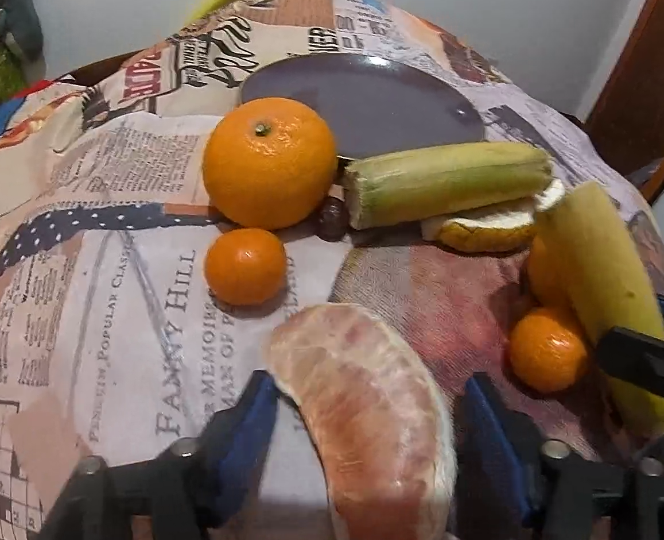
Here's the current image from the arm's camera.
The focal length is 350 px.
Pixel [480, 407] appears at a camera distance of 9.2 cm.
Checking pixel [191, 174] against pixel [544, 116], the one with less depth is pixel [191, 174].
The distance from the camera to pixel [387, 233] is 18.1 cm.
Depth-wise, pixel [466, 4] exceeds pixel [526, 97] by 83.6 cm.
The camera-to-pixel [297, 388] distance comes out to 11.1 cm.
